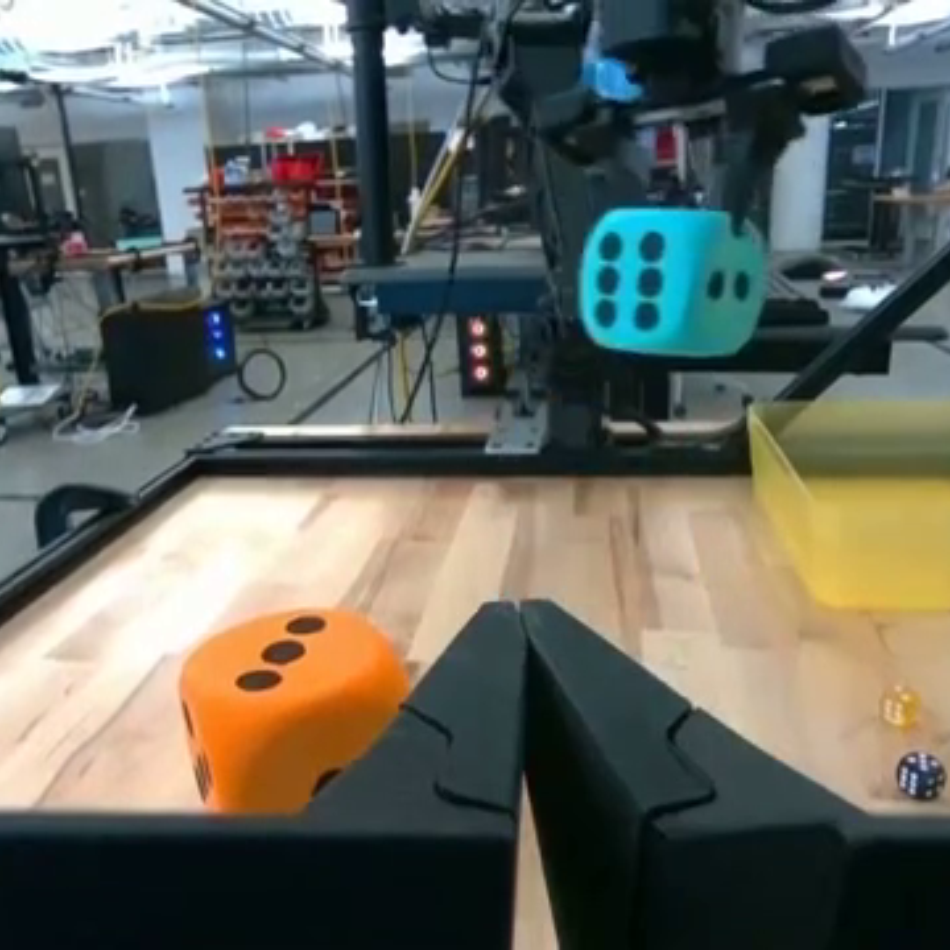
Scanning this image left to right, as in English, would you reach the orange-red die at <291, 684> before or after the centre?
before
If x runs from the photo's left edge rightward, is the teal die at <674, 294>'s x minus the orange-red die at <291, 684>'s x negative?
no
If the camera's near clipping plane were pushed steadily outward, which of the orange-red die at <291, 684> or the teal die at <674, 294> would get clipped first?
the orange-red die
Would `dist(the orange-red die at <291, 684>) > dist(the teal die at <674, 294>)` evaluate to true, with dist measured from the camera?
no
